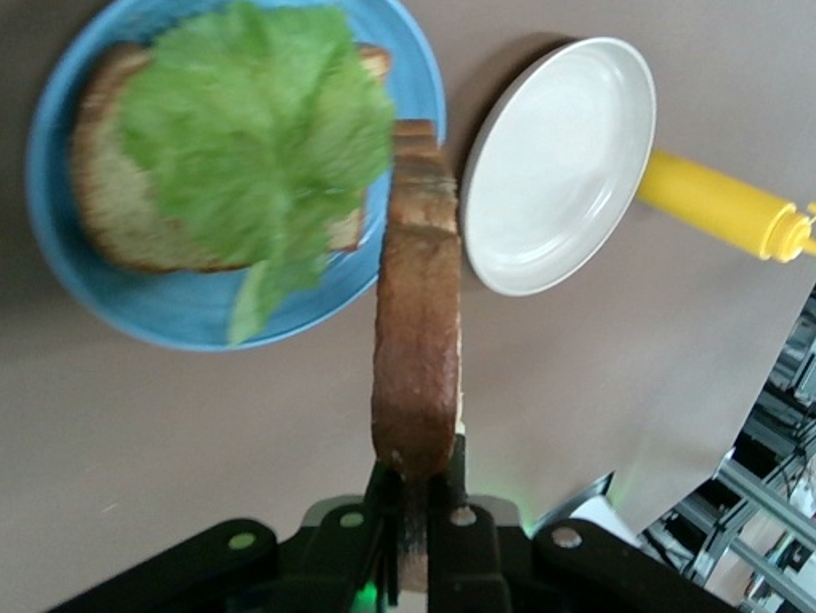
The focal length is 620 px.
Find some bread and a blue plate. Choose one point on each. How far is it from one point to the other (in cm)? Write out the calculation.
Bread: at (420, 259), depth: about 13.7 cm
Blue plate: at (178, 308), depth: about 31.4 cm
Offset across the image: about 13.8 cm
Depth offset = 31.4 - 13.7 = 17.7 cm
Distance = sqrt(offset across the image^2 + depth offset^2) = sqrt(13.8^2 + 17.7^2) = 22.4 cm
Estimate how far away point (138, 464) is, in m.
0.354
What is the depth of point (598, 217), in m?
0.541
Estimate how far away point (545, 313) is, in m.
0.588
